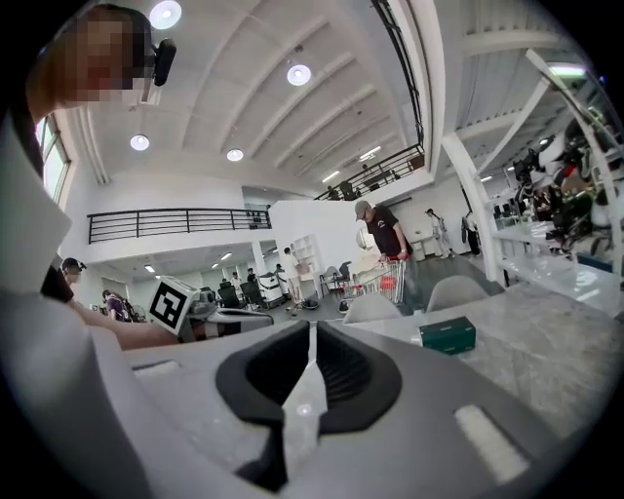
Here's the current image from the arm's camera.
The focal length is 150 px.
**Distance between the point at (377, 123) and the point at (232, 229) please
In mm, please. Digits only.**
8000

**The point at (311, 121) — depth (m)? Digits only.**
5.015

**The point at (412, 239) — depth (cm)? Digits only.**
504.4

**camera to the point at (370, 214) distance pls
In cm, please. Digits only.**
170.0

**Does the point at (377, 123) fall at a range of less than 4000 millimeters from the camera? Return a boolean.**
false

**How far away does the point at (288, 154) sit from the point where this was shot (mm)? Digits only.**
6353

